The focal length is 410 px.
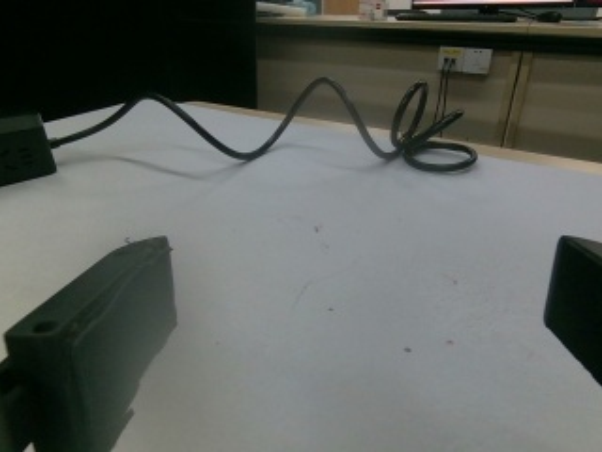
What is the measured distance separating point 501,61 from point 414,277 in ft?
4.33

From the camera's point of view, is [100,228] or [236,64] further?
[236,64]

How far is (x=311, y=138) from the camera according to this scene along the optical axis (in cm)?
47.2

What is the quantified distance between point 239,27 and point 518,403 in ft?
4.84

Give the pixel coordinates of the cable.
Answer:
(294, 112)

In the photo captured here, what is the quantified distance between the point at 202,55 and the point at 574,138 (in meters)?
1.22

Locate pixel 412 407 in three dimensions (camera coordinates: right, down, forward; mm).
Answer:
(46, 75, 166)

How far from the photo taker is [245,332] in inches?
8.20

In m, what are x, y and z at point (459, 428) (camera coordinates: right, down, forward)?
(0.062, 0.080, 0.157)

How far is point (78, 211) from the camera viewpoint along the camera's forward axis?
32.9 centimetres

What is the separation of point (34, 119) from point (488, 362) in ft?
1.34

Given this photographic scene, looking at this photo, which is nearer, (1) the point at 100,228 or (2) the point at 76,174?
(1) the point at 100,228

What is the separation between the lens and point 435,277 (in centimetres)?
24.1

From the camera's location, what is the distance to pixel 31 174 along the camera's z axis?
0.39m

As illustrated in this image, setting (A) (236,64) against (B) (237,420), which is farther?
(A) (236,64)

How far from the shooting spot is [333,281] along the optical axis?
0.791 feet

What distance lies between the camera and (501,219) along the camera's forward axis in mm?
299

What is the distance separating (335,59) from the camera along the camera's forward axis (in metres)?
1.56
